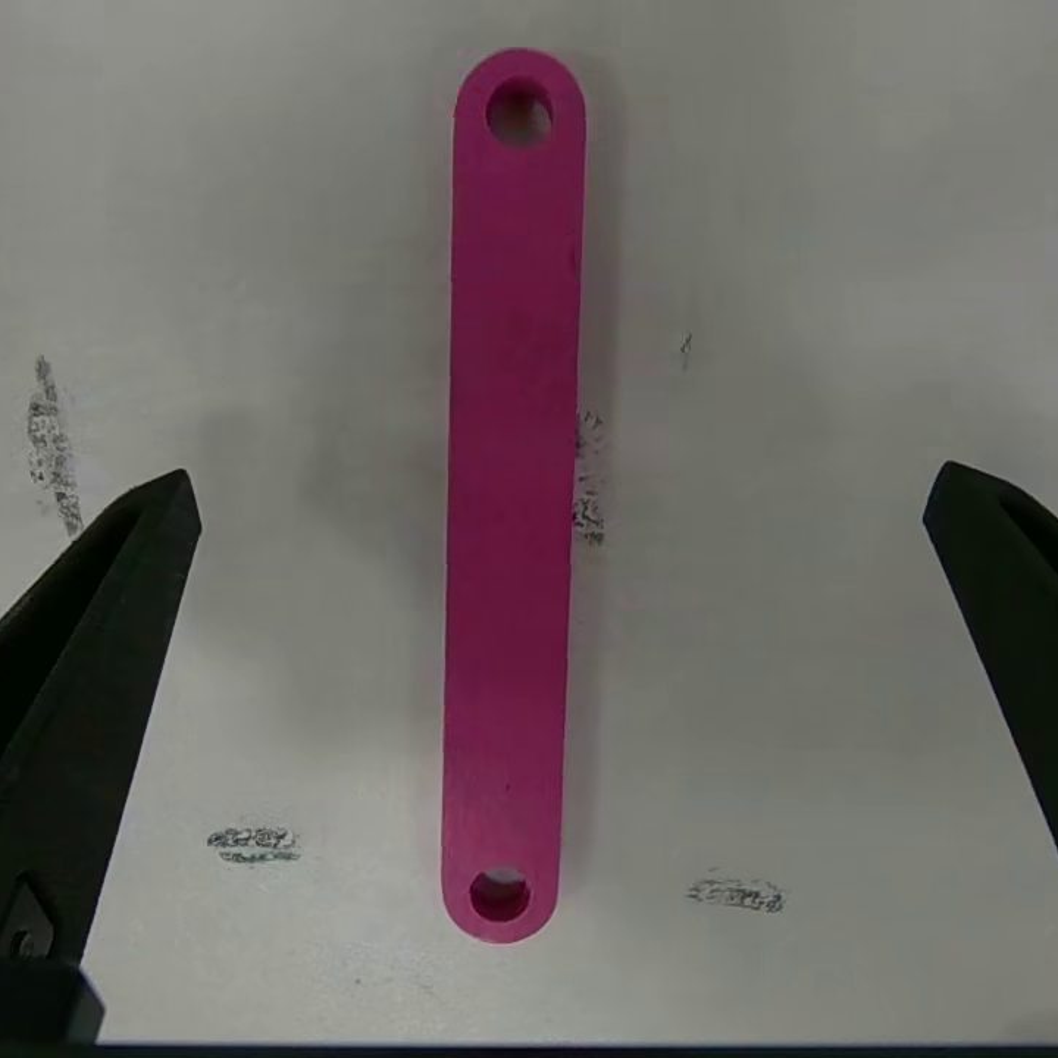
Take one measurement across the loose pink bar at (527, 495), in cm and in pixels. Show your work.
Actual span ≈ 1.8 cm
Edges: (448, 494), (575, 497)
Apparent span = √((575 − 448)² + (497 − 494)²) = 127 px
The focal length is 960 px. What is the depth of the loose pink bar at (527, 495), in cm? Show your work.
Depth = focal length × actual span ÷ apparent span = 960 × 1.8 ÷ 127 = 13.6 cm
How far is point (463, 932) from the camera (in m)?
0.15
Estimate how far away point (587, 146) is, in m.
0.14
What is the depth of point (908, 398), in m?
0.14
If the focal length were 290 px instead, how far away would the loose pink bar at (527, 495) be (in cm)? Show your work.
Depth = focal length × actual span ÷ apparent span = 290 × 1.8 ÷ 127 = 4.1 cm
